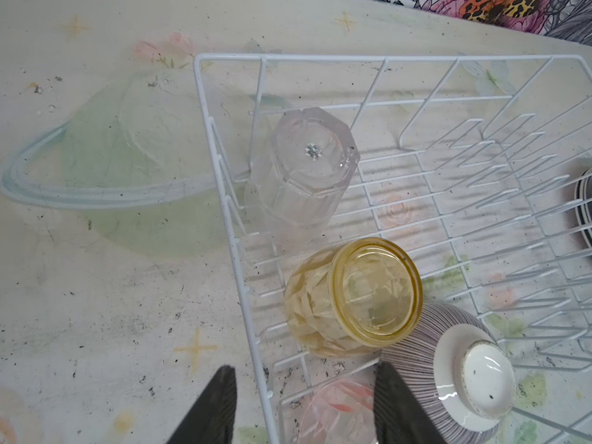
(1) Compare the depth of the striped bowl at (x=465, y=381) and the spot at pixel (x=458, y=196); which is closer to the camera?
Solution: It's the striped bowl at (x=465, y=381).
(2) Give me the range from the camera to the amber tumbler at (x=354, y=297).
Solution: Looks like 19.3 cm.
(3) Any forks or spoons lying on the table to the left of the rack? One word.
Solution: No
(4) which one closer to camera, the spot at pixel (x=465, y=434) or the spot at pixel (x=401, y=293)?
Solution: the spot at pixel (x=401, y=293)
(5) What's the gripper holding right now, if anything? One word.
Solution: Nothing
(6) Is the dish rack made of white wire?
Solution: Yes, white wire
